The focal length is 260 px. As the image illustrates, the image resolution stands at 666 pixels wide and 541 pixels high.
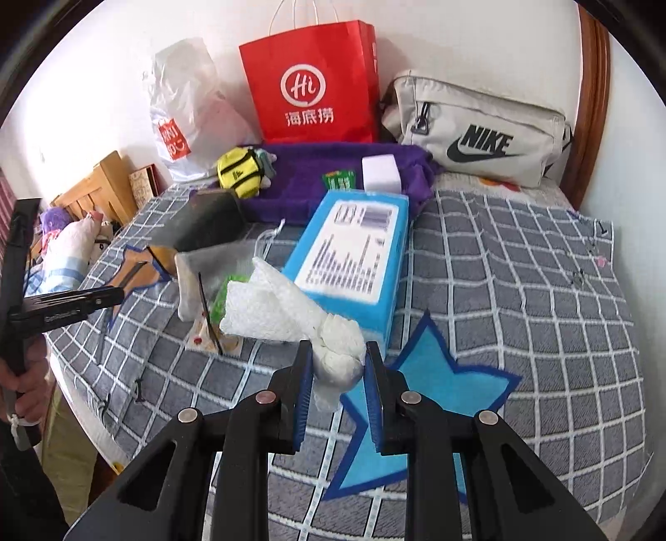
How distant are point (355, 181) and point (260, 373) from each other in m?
0.303

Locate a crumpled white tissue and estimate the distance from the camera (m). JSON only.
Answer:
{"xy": [291, 308], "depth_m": 0.126}

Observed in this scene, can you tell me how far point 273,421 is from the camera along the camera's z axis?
0.070m

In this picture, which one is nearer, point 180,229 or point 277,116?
point 180,229

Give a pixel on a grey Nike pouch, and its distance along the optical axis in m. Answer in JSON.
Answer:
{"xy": [478, 129], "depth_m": 0.320}

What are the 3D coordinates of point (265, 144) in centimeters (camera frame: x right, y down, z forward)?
(-15.3, -29.2, 46.7)

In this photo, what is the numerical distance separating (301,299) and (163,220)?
17.81 inches

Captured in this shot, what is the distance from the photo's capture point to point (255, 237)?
32.4 cm

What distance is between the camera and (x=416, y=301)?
9.21 inches

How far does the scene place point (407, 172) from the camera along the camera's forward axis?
13.40 inches

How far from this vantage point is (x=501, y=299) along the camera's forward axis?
0.212 metres

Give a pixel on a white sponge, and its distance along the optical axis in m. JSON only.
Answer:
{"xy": [381, 172], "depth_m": 0.328}

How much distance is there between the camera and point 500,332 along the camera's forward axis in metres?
0.189

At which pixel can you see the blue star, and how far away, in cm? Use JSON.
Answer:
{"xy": [433, 387], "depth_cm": 17.9}

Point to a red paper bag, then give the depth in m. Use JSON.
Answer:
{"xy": [312, 83], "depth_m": 0.348}

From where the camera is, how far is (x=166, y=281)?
0.295m

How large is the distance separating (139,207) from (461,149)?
1111mm

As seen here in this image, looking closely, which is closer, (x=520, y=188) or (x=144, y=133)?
(x=520, y=188)

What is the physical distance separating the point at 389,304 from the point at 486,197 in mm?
292

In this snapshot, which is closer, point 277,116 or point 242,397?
point 242,397

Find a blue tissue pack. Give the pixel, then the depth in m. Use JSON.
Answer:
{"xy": [354, 254], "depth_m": 0.203}

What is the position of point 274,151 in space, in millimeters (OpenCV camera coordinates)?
(-131, -268, 460)

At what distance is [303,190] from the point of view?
0.380m
